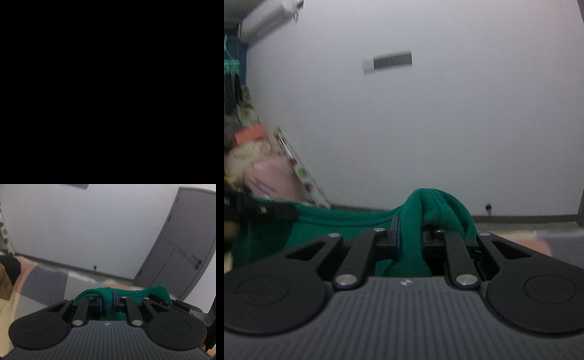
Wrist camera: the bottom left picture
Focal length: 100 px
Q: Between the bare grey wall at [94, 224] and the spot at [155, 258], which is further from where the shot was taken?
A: the spot at [155, 258]
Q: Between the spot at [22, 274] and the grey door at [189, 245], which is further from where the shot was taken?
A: the grey door at [189, 245]
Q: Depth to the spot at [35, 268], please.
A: 37.6cm
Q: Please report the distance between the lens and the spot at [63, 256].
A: 126.5cm
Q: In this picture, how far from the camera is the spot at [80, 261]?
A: 137.1cm
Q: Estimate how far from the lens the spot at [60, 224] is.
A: 102.0cm
